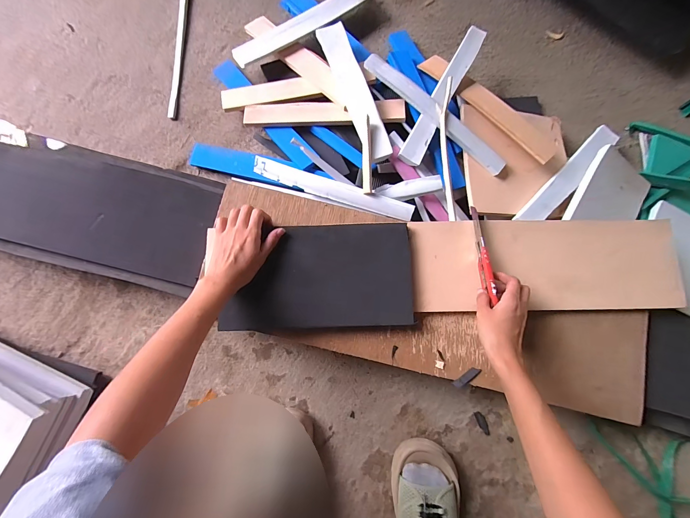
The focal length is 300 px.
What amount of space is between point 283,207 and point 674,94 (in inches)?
31.90

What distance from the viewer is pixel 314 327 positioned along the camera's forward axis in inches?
17.94

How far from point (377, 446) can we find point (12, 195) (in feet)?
2.383

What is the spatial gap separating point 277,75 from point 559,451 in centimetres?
70.8

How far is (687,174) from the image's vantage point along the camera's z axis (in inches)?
21.60

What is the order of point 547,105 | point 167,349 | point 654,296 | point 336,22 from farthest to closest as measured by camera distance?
point 547,105 → point 336,22 → point 654,296 → point 167,349

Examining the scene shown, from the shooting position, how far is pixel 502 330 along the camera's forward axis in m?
0.380

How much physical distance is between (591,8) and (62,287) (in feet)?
3.824

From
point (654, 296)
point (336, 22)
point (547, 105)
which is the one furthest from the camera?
point (547, 105)

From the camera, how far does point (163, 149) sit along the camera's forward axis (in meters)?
0.561

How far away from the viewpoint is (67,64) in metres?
0.587

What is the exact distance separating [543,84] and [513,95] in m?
0.065

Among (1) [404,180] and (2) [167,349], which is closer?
(2) [167,349]

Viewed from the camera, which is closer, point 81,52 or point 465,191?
point 465,191

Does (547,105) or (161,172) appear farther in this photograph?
(547,105)

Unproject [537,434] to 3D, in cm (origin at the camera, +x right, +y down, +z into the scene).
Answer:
(20.2, 18.4, 31.5)

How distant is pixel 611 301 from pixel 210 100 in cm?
77.1

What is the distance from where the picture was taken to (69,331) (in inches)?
20.10

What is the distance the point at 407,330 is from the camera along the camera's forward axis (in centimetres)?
46.4

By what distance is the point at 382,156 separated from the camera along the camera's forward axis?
1.608 ft

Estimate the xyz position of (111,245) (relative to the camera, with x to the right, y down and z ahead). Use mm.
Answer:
(-374, -21, 480)

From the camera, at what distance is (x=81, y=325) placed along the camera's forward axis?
20.24 inches

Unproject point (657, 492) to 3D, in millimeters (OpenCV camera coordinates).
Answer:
(509, 380, 488)
